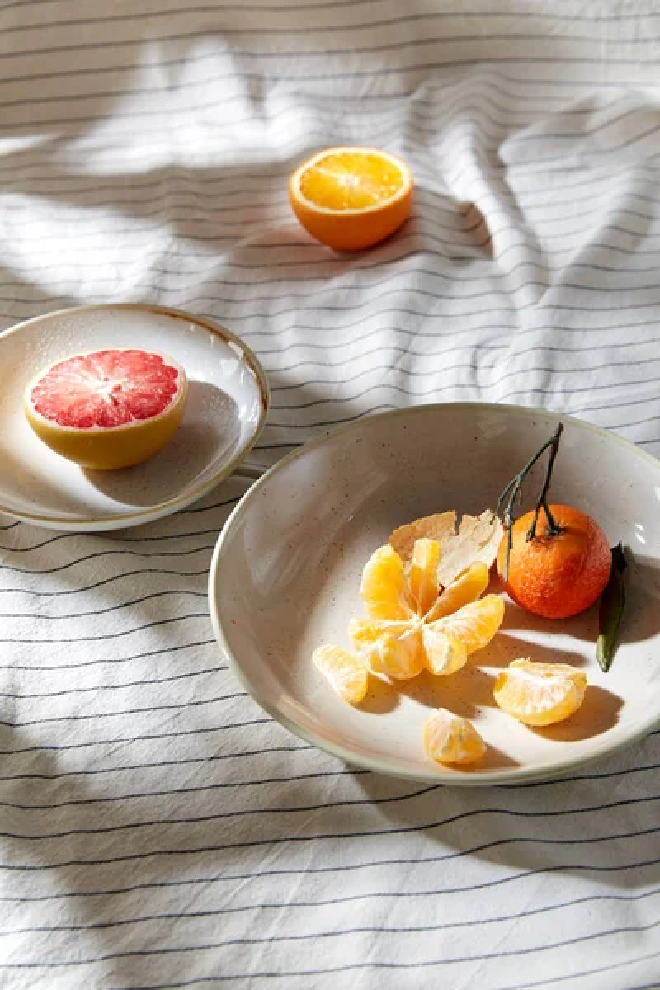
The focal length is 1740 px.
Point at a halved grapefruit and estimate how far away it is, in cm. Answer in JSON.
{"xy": [108, 406], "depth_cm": 96.9}
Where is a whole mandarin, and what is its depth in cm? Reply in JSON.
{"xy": [556, 563], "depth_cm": 85.5}
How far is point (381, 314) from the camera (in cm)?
115.1
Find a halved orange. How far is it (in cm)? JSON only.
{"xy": [352, 197], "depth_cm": 122.2}
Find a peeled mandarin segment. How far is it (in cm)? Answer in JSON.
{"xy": [540, 692], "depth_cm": 80.9}
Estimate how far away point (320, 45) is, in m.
1.430
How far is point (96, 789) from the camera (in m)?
0.837
